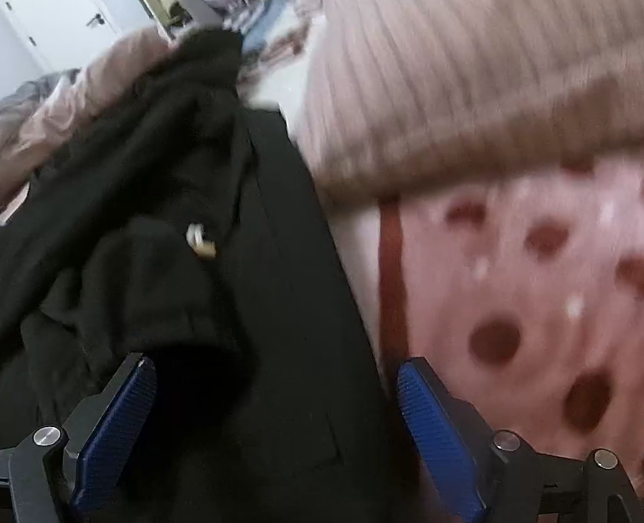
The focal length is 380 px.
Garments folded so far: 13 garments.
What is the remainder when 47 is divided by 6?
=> 5
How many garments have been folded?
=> 13 garments
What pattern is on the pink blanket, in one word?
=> Spots
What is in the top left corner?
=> It is a white door with a dark handle.
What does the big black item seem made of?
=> Soft fabric
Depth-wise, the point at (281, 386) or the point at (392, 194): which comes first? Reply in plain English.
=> The point at (281, 386) is nearer.
